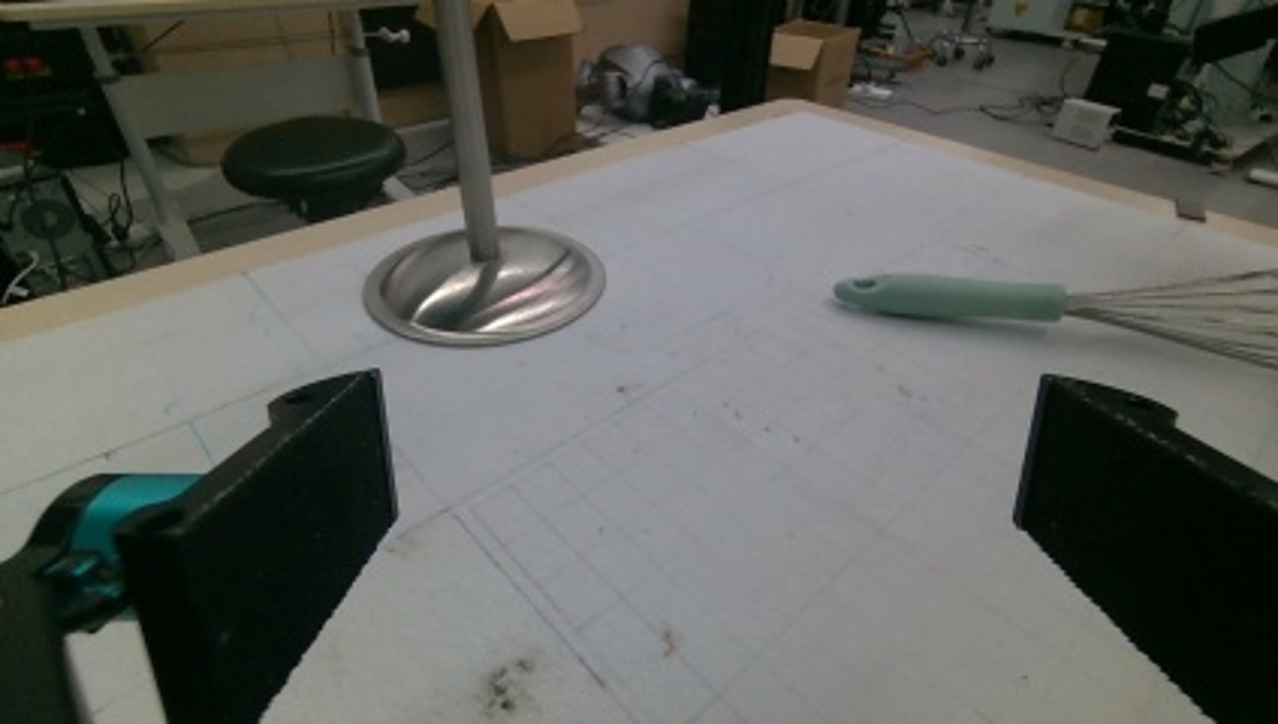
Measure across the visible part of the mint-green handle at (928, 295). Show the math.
Real span ~ 12.6 cm
Endpoints: (836, 293), (1065, 300)
Span in pixels = sqrt((1065 - 836)**2 + (300 - 293)**2) = 229 px
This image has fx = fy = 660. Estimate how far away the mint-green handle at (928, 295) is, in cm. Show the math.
Distance = focal length * real span / span in pixels = 660 * 12.6 / 229 = 36.3 cm
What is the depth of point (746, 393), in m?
0.34
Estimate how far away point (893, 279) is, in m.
0.39
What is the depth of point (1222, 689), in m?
0.06
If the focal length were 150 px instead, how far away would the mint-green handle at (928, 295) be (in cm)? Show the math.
Distance = focal length * real span / span in pixels = 150 * 12.6 / 229 = 8.3 cm
